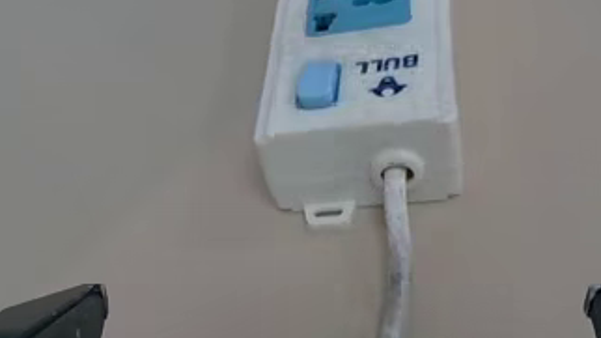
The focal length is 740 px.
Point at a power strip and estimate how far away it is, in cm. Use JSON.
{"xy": [359, 96], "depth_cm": 19.9}
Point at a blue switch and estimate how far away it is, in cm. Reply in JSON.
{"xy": [318, 86], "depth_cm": 20.1}
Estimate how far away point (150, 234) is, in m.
0.228
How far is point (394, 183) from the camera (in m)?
0.200
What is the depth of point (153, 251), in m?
0.223
